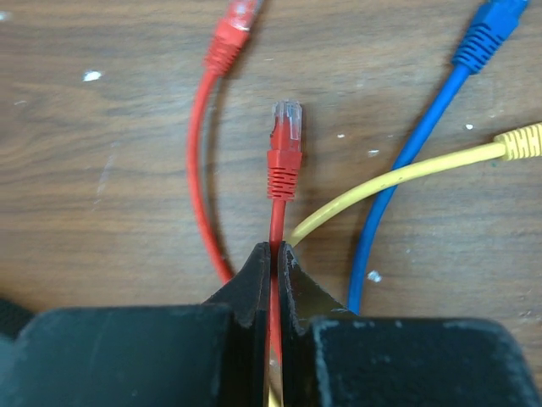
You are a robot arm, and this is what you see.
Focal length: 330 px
1. What's the front-to-back distance from pixel (477, 348) to pixel (0, 185), relative to the camera?
18 cm.
2. Could you estimate how far pixel (454, 286) is from the camera?
16 cm.
3. Can you tell me whether pixel (511, 200) or pixel (335, 309) is closer to the camera?
Pixel (335, 309).
4. what is distance of pixel (517, 275) to the camera
15 cm.
5. What depth would a depth sensor at the camera report for pixel (427, 102)?
14 cm.
6. Determine the distance from pixel (335, 309) to pixel (0, 185).
23 cm.
